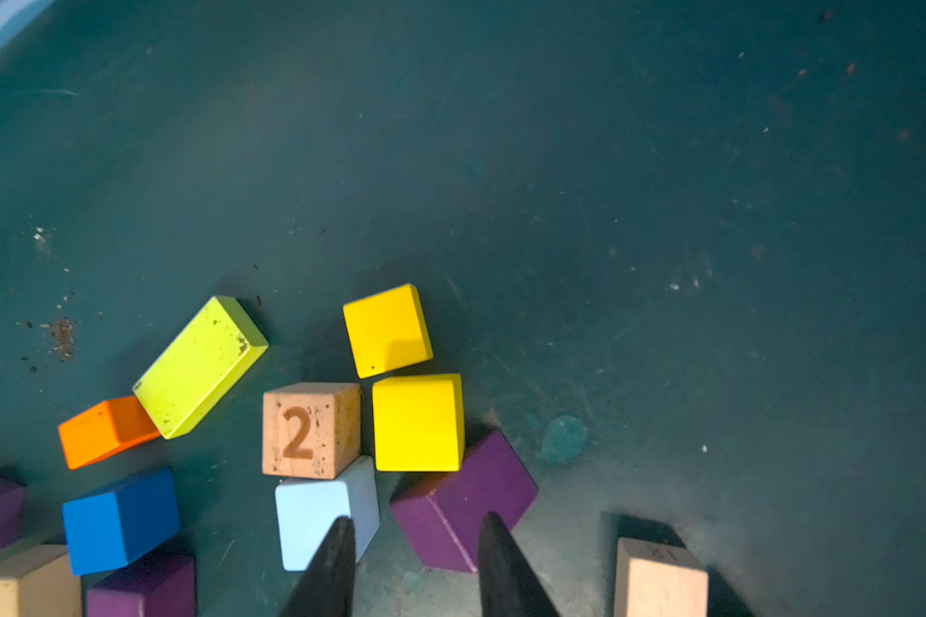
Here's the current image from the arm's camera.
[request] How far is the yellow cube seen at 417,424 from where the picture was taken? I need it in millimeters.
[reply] Approximately 136mm.
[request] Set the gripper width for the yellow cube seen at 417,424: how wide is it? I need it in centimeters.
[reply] Approximately 3cm.
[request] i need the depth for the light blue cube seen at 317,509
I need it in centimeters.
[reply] Approximately 14cm.
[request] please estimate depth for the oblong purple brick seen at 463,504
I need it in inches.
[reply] Approximately 5in.
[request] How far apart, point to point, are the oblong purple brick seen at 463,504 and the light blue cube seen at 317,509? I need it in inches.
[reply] Approximately 2in.
